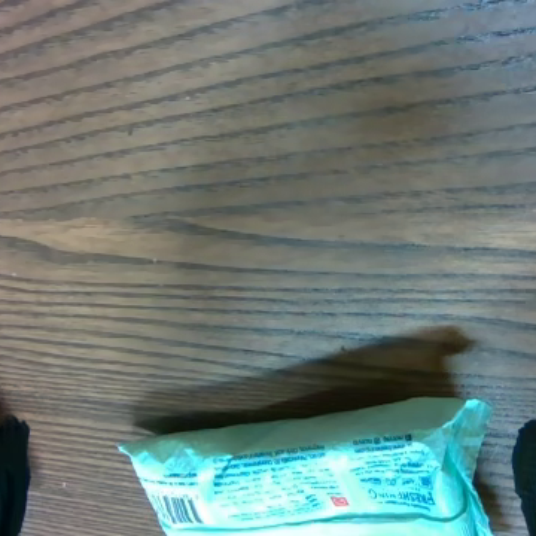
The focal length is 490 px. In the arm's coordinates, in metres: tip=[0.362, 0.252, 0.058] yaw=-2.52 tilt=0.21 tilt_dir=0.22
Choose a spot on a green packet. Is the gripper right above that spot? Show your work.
Green packet: at (358, 474)
Where the gripper would land: (323, 309)
Error right in the image ≈ 0.015 m
Error up in the image ≈ -0.039 m
Image right, in the arm's axes = (cos(yaw), sin(yaw)) = (cos(-2.52), sin(-2.52)) = (-0.813, -0.582)
Image up, in the arm's axes = (-sin(yaw), cos(yaw)) = (0.582, -0.813)
Move = error right × image right + error up × image up = 0.015 × (-0.813, -0.582) + (-0.039) × (0.582, -0.813) = (-0.035, 0.023) m
Goal = tip + move = (0.362, 0.252) + (-0.035, 0.023) = (0.327, 0.275) m
Distance to move = √((-0.035)² + 0.023²) = 0.042 m
Lined up (within 0.02 m)? 0.042 ≥ 0.02, so no
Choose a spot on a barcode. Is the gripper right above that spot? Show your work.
Barcode: at (176, 508)
Where the gripper would land: (323, 309)
Error right in the image ≈ -0.044 m
Error up in the image ≈ -0.066 m
Image right, in the arm's axes = (cos(yaw), sin(yaw)) = (cos(-2.52), sin(-2.52)) = (-0.813, -0.582)
Image up, in the arm's axes = (-sin(yaw), cos(yaw)) = (0.582, -0.813)
Move = error right × image right + error up × image up = -0.044 × (-0.813, -0.582) + (-0.066) × (0.582, -0.813) = (-0.003, 0.079) m
Goal = tip + move = (0.362, 0.252) + (-0.003, 0.079) = (0.359, 0.331) m
Distance to move = √((-0.003)² + 0.079²) = 0.079 m
Lined up (within 0.02 m)? 0.079 ≥ 0.02, so no
